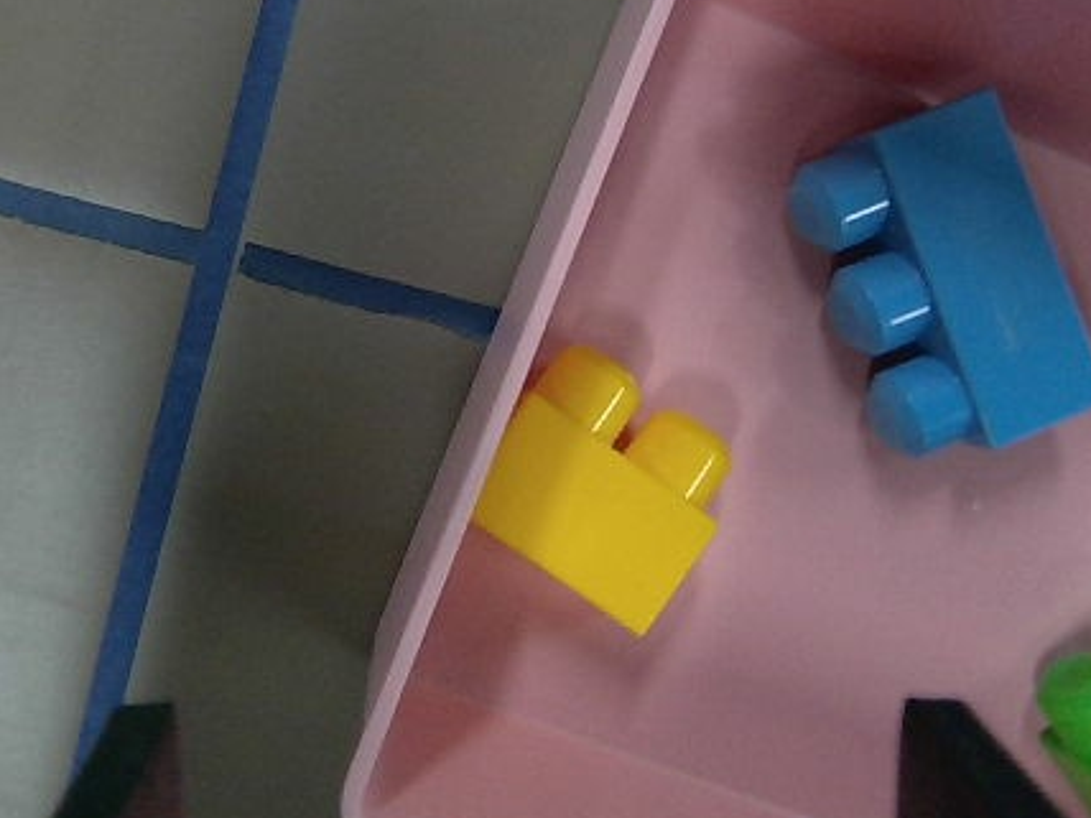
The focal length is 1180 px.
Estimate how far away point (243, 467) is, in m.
0.36
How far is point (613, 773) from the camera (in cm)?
35.7
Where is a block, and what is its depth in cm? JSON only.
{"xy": [952, 291], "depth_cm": 33.7}
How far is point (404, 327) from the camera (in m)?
0.36
